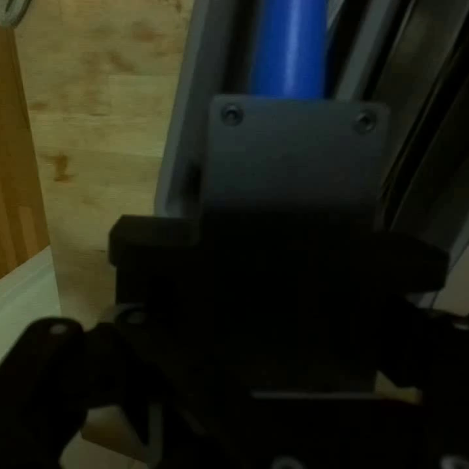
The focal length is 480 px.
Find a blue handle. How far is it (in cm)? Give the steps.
Location: (288, 66)
Endpoints: (256, 47), (325, 50)
Span in the image = √((325 − 256)² + (50 − 47)²) = 69 px
Real span ≈ 2.0 cm
Distance from the camera = focal length × real span / span in the image = 480 × 2.0 / 69 = 13.9 cm
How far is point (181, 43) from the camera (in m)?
0.250
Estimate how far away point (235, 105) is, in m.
0.128
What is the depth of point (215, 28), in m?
0.203
